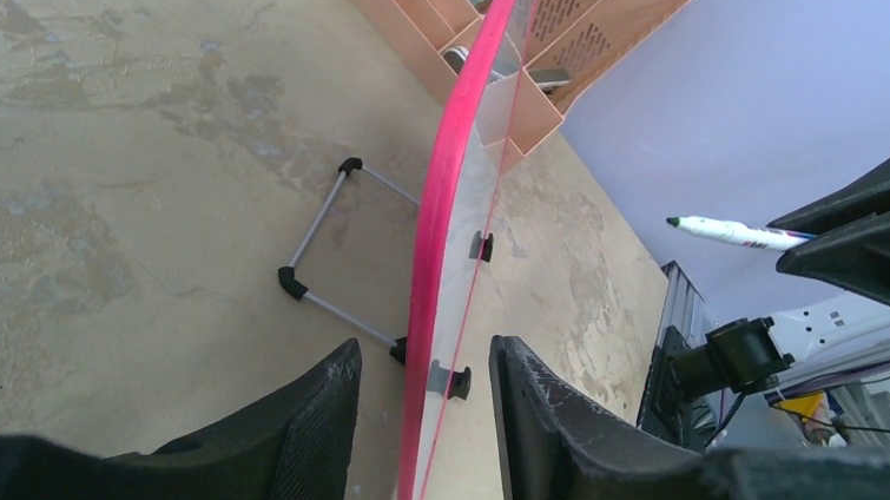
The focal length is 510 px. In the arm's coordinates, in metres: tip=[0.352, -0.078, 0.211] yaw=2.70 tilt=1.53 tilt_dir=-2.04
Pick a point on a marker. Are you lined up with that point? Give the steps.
Marker: pixel (758, 237)
Spot straight below the gripper: (206, 494)
Error right in the picture ≈ 0.128 m
Error up in the picture ≈ 0.075 m
Picture right, in the arm's axes = (cos(yaw), sin(yaw)) = (cos(2.70), sin(2.70)) = (-0.904, 0.427)
Picture up, in the arm's axes = (-sin(yaw), cos(yaw)) = (-0.427, -0.904)
Move = error right × picture right + error up × picture up = 0.128 × (-0.904, 0.427) + 0.075 × (-0.427, -0.904) = (-0.148, -0.013) m
Goal = tip + move = (0.352, -0.078) + (-0.148, -0.013) = (0.204, -0.091) m
Distance to move = √((-0.148)² + (-0.013)²) = 0.149 m
Lined up (within 0.02 m)? 0.149 ≥ 0.02, so no
